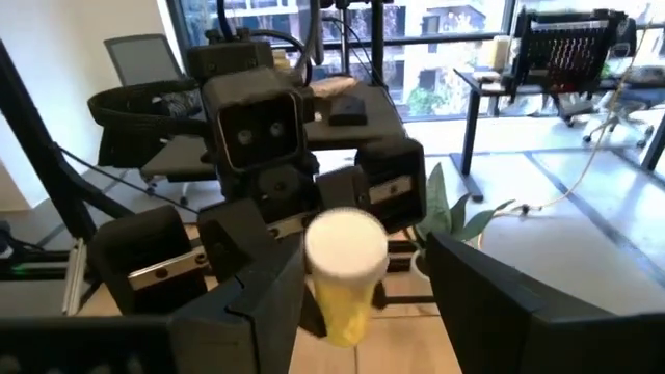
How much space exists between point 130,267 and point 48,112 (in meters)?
3.18

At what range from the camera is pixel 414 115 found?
143.56 inches

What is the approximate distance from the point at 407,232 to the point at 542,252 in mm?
1710

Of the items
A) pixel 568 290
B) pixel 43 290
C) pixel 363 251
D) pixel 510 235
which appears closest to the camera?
pixel 363 251

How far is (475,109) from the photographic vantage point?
7.797ft

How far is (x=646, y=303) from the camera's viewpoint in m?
1.56

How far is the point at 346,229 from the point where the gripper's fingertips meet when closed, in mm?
10

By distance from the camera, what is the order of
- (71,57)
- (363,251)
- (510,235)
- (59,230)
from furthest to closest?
(71,57) > (59,230) > (510,235) > (363,251)

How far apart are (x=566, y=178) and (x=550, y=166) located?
0.635ft

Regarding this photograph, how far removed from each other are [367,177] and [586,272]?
203.9 cm

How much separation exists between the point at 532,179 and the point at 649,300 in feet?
3.77

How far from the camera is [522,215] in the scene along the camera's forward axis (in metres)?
2.18

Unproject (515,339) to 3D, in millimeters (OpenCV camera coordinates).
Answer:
(33, 28, 62)

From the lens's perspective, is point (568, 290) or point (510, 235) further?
point (510, 235)

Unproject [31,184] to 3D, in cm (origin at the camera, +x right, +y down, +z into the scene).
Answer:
(-228.5, -2.4, 246.7)

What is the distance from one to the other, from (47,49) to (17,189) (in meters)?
1.04

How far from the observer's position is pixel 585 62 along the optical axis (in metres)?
1.89

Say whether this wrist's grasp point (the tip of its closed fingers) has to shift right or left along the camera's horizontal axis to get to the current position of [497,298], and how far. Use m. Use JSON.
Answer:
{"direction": "right", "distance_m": 0.021}

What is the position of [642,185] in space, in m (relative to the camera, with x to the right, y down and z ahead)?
(2.168, -0.016, 2.389)

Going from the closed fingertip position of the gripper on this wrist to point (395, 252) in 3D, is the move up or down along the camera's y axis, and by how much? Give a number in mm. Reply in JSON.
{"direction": "down", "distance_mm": 117}

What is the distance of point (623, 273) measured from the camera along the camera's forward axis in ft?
5.63

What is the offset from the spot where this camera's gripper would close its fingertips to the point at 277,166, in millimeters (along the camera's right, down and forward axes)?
(-46, -30, 84)

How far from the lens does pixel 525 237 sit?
78.77 inches

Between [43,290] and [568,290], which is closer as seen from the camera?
[43,290]

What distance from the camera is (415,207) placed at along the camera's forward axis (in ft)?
0.66

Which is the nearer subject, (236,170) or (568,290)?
(236,170)

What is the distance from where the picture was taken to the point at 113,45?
222.9 cm
